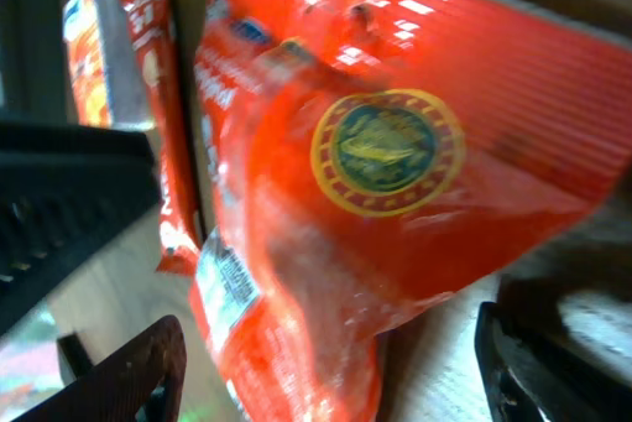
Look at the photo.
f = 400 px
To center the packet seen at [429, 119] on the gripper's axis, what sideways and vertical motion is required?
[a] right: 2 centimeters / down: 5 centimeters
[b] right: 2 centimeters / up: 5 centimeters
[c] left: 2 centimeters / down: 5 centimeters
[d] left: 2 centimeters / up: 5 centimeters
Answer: b
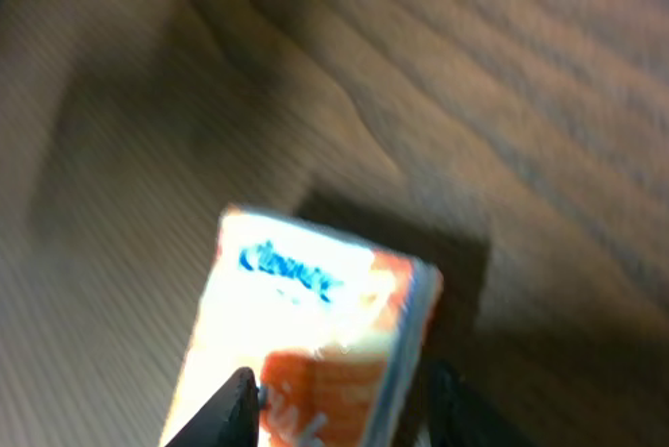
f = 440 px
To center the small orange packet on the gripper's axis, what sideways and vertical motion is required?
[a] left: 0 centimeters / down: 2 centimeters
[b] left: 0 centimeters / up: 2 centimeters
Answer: b
